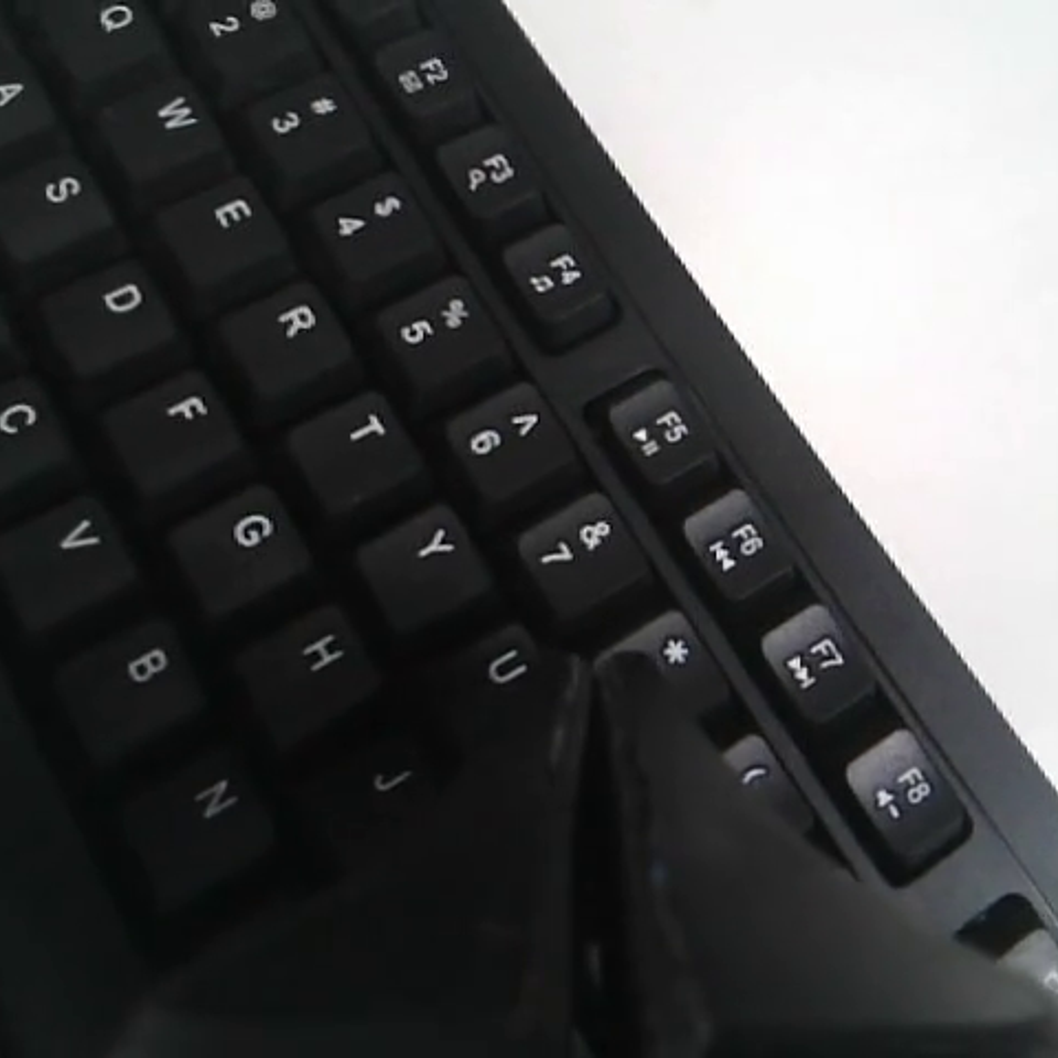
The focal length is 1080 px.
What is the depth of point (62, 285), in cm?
15.1
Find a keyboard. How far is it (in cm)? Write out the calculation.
Pixel: (311, 397)
Edges: (88, 852), (759, 381)
Span in pixels = √((759 − 88)² + (852 − 381)²) = 820 px
True span ≈ 10.6 cm
Depth = focal length × true span / span in pixels = 1080 × 10.6 / 820 = 14.0 cm
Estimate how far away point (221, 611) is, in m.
0.138
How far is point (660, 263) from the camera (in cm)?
16.2
